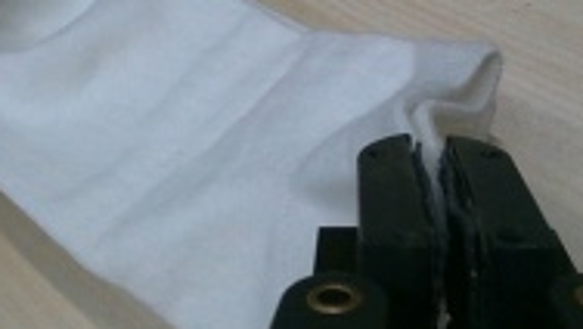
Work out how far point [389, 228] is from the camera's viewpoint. The camera is 3.1 in from point [389, 228].
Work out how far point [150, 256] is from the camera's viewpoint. The camera is 6.6 in from point [150, 256].
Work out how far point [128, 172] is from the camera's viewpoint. The camera is 7.2 in from point [128, 172].
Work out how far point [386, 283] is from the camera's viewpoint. The camera is 3.0 in from point [386, 283].
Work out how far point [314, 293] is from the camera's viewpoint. The camera is 2.8 in from point [314, 293].
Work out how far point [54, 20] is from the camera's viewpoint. The camera is 8.1 in from point [54, 20].
